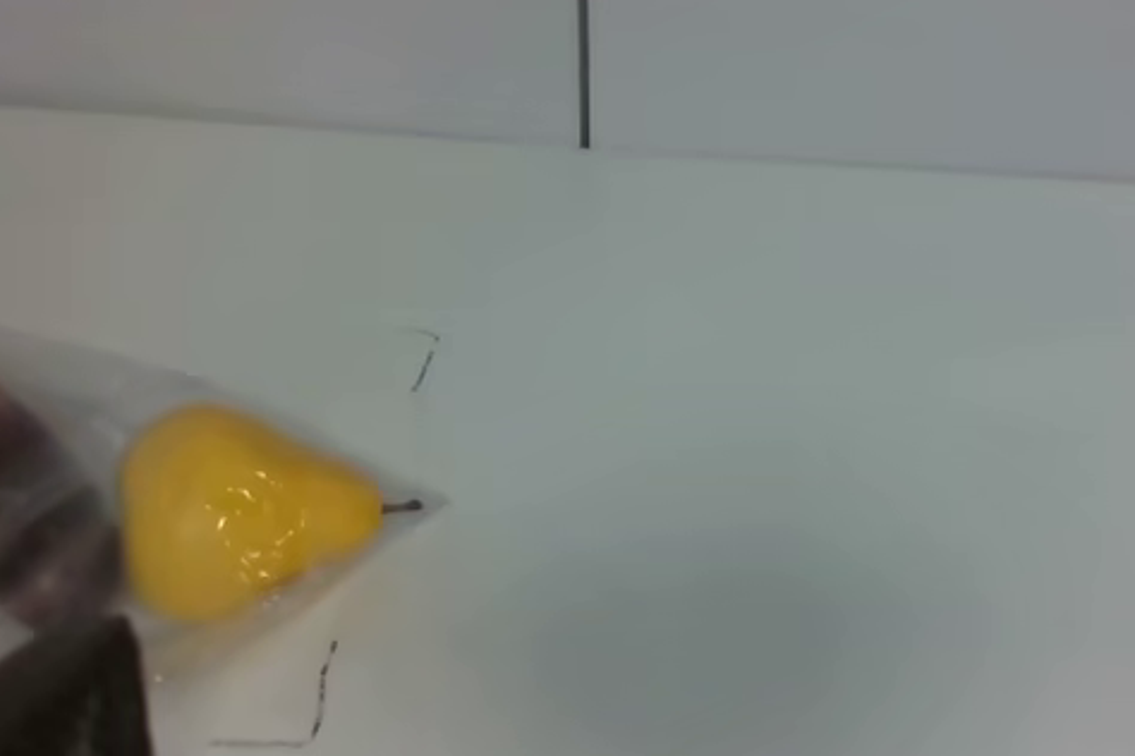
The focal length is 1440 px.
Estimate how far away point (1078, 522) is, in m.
0.567
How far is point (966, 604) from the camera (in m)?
0.536
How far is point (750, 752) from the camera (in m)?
0.488
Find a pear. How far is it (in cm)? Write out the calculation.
Pixel: (238, 513)
Opposite edges: (125, 551), (322, 453)
Apparent size = sqrt((322 - 125)^2 + (551 - 453)^2) = 220 px
Real size: about 7.7 cm
Depth = focal length * real size / apparent size = 1440 * 7.7 / 220 = 50.4 cm
